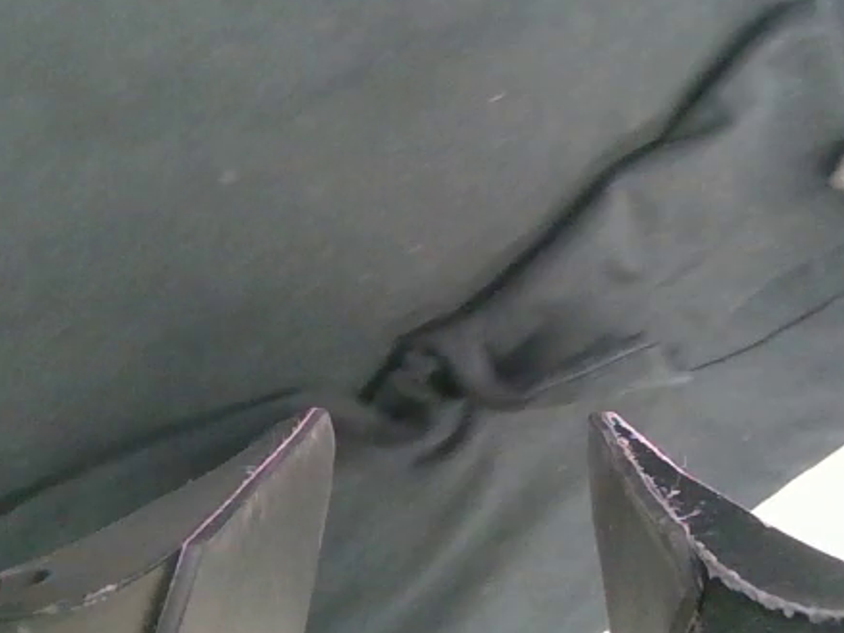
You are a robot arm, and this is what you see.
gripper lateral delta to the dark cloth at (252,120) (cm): left by 4.1
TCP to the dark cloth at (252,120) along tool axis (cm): 4.6
